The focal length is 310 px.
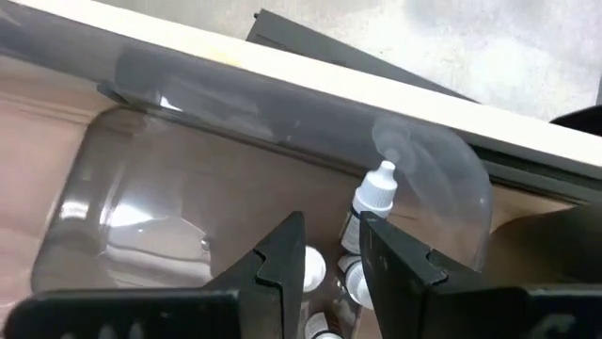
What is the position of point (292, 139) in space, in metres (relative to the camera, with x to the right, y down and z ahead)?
(-0.008, -0.018, 0.170)

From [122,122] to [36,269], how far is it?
0.302ft

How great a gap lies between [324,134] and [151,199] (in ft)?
0.335

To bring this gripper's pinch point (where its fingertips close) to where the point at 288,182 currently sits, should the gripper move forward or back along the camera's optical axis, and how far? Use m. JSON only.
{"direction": "forward", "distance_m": 0.061}

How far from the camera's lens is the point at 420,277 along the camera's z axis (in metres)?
0.061

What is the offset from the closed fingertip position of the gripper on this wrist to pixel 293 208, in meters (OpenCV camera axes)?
(-0.017, 0.002, 0.059)

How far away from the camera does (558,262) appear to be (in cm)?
12.6

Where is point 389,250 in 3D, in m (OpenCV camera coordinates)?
(0.021, 0.020, 0.075)

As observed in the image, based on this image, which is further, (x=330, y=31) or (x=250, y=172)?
(x=330, y=31)

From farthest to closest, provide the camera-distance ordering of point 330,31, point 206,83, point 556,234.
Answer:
point 330,31
point 206,83
point 556,234

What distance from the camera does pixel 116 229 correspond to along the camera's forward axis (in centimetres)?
16.7

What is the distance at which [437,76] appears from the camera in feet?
3.533

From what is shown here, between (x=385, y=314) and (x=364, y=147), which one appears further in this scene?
(x=364, y=147)

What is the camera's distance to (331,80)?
0.170 metres

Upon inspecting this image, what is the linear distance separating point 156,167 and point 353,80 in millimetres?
121

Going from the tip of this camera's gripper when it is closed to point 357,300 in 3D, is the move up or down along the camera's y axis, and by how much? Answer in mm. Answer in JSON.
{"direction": "down", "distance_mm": 36}

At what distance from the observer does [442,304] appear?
2.09 inches

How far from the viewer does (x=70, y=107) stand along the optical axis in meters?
0.174

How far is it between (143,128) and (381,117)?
13.2cm

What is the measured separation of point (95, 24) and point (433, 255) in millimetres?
203

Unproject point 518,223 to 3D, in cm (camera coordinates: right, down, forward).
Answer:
(11.3, 2.8, 16.0)

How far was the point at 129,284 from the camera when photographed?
163 millimetres

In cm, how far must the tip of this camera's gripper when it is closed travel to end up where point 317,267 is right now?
2.6

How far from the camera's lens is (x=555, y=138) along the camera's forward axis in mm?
166

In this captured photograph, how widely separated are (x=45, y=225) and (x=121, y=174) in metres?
0.050

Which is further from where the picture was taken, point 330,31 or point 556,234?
point 330,31

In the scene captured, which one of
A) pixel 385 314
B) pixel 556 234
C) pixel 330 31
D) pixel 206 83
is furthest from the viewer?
pixel 330 31
